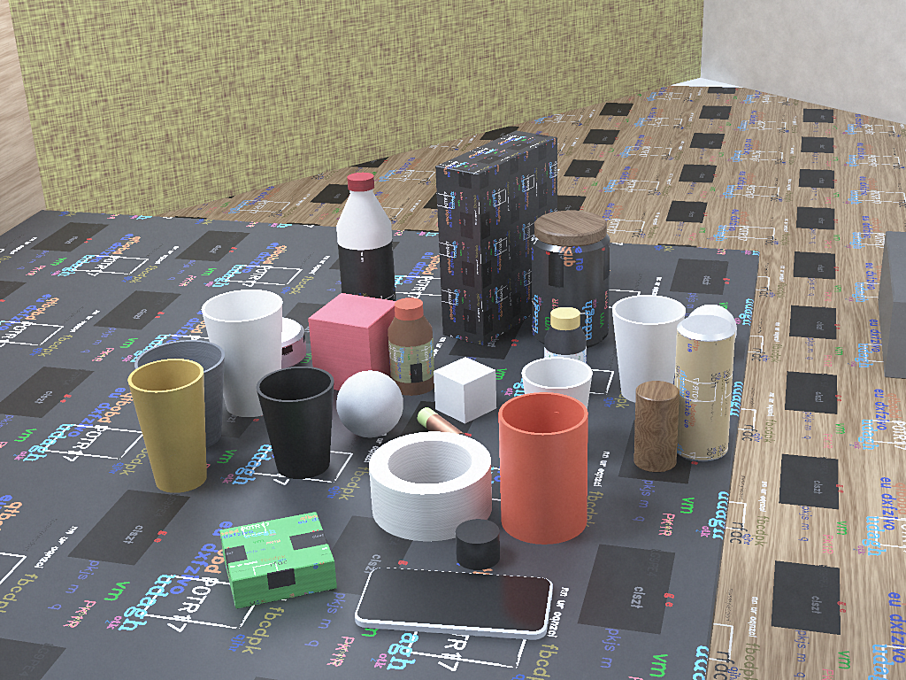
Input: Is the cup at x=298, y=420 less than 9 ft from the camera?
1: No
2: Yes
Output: 2
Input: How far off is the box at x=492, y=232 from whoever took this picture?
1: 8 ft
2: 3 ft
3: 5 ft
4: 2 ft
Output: 3
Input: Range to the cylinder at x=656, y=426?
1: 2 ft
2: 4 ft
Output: 2
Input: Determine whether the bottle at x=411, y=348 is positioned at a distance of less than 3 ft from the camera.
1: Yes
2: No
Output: 2
